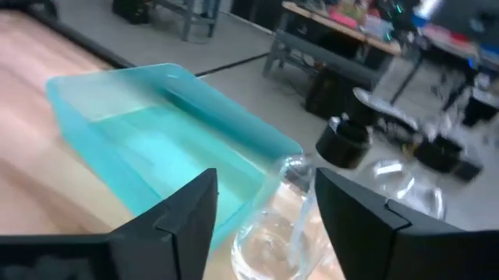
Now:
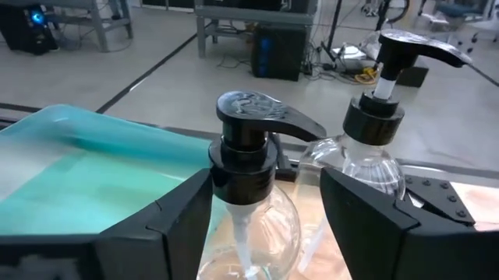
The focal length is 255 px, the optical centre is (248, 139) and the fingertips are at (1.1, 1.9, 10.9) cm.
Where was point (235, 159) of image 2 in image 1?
[342, 131]
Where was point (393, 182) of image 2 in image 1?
[436, 213]
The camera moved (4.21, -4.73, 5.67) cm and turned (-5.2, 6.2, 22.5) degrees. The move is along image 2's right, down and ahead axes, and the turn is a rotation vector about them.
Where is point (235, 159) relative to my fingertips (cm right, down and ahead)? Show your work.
Same point in image 1: (342, 131)
Lens distortion: small
Corrected for the turn = (342, 131) rotated by (5.2, -6.2, -22.5) degrees = (299, 79)
Disparity in y = 79 - 159 = -80 px
Pixels from centre = 79 - 139 = -60 px
Depth = (focal length * move down - pixels from centre * move ahead) / disparity = (255 * (-4.73) - (-60) * 5.67) / (-80) = (-1206.15 - (-340.2)) / (-80) = -865.95 / (-80) = 10.8 cm
Right of the camera = (x - centre x) * depth / focal length = (235 - 248) * 10.8 / 255 = -0.6 cm
Down from the camera = (y - centre y) * depth / focal length = (159 - 139) * 10.8 / 255 = 0.8 cm
From the fingertips = (right, down, depth) - fingertips = (-0.6, 0.8, 10.8) - (1.1, 1.9, 10.9) = (-1.7, -1.1, -0.1) cm
Between the fingers? yes
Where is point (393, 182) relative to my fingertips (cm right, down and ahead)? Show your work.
Same point in image 1: (436, 213)
Lens distortion: small
Corrected for the turn = (436, 213) rotated by (5.2, -6.2, -22.5) degrees = (404, 119)
Disparity in y = 119 - 182 = -63 px
Pixels from centre = 119 - 139 = -20 px
Depth = (focal length * move down - pixels from centre * move ahead) / disparity = (255 * (-4.73) - (-20) * 5.67) / (-63) = (-1206.15 - (-113.4)) / (-63) = -1092.75 / (-63) = 17.3 cm
Right of the camera ≈ 10.0 cm
Down from the camera ≈ 3.0 cm
From the fingertips = (right, down, depth) - fingertips = (10.0, 3.0, 17.3) - (1.1, 1.9, 10.9) = (8.9, 1.1, 6.4) cm
Between the fingers? no
